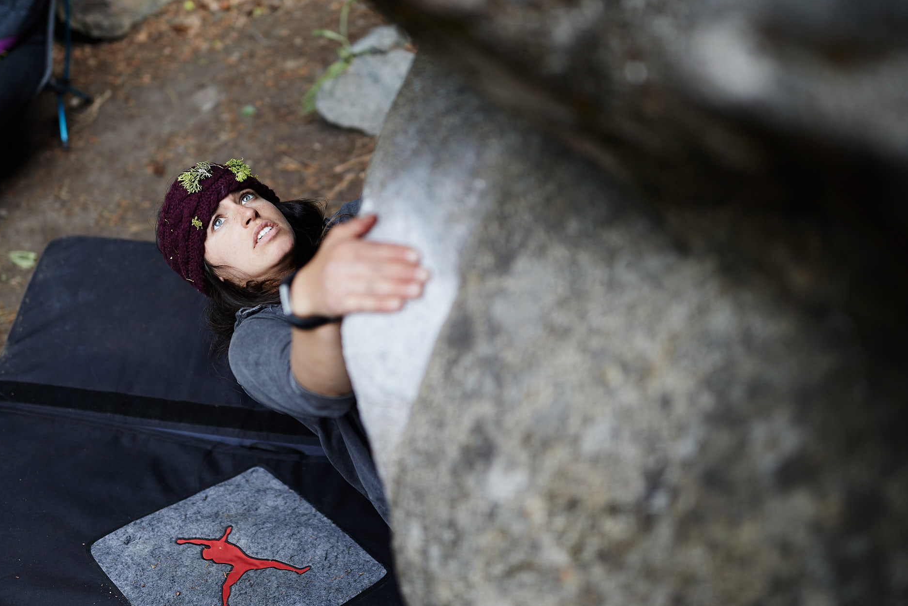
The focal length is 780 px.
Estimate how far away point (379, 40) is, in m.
4.926
